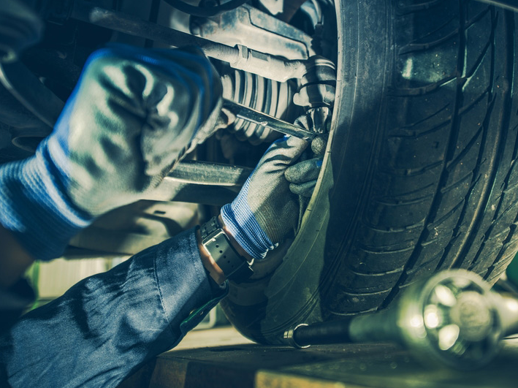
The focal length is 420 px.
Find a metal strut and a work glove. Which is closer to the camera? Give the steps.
Metal strut: at (184, 38), depth ≈ 40.5 cm
Work glove: at (107, 143), depth ≈ 28.9 cm
Depths: 28.9 < 40.5
Closer: work glove
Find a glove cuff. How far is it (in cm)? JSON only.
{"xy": [36, 204], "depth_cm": 29.5}
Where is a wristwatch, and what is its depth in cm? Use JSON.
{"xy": [223, 250], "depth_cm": 41.6}
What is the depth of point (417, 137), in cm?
34.2
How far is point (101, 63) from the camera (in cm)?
29.4
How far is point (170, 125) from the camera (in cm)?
30.5
